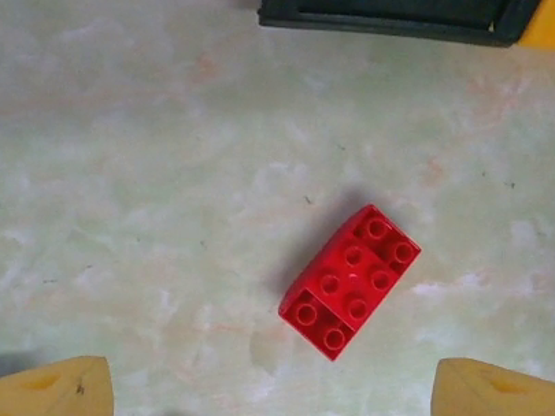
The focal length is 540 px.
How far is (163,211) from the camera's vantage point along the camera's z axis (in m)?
0.241

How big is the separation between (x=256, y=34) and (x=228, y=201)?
8.1cm

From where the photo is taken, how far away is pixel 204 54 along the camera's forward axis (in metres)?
0.248

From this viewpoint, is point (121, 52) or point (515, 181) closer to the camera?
point (121, 52)

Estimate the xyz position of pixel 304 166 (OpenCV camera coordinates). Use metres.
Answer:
(0.013, -0.020, 0.254)

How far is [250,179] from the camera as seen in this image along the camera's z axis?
0.818 ft

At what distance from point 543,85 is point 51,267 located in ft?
0.846

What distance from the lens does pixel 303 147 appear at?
255 millimetres

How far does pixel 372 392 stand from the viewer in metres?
0.255

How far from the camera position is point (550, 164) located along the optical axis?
0.915 ft

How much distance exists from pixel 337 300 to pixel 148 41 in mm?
144

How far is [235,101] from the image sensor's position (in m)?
0.249

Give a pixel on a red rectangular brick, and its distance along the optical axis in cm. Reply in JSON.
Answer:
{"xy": [348, 281], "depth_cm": 23.6}

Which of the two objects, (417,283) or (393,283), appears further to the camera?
(417,283)

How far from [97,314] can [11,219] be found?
0.181ft

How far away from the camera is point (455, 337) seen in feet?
0.868

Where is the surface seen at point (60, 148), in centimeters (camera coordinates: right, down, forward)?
(-9.6, -2.6, 23.4)
